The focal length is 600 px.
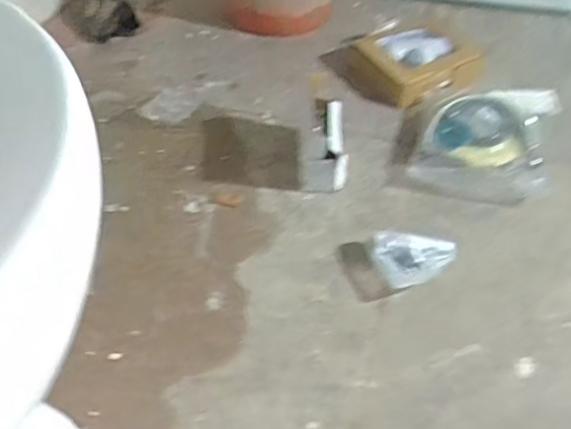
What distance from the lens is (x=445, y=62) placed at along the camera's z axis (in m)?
0.89

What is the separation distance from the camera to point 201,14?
3.339 ft

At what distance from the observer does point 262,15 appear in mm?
985

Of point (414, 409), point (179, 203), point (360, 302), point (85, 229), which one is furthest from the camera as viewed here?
point (179, 203)

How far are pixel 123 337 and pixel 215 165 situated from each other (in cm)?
27.2

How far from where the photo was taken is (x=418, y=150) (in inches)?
31.07

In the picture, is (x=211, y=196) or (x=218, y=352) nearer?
(x=218, y=352)

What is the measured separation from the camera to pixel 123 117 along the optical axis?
0.85m

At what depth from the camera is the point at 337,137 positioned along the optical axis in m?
0.73

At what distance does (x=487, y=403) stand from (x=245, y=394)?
0.23 metres

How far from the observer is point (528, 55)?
988 millimetres

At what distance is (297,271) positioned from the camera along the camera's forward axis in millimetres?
678

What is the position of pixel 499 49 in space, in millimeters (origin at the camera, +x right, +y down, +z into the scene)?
(375, -288, 1053)

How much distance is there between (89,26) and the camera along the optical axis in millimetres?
1002

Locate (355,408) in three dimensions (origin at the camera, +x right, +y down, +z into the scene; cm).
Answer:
(6.6, 18.5, 57.2)

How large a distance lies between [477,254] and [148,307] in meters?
0.36

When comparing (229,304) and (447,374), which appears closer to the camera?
(447,374)

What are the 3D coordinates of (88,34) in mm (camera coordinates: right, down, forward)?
(-331, -303, 1009)

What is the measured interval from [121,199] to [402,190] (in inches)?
14.02

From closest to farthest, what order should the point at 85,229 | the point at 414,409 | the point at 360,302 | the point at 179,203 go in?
the point at 85,229 < the point at 414,409 < the point at 360,302 < the point at 179,203

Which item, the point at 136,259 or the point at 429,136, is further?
the point at 429,136

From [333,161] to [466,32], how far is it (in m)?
0.46

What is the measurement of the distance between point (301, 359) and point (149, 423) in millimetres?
159
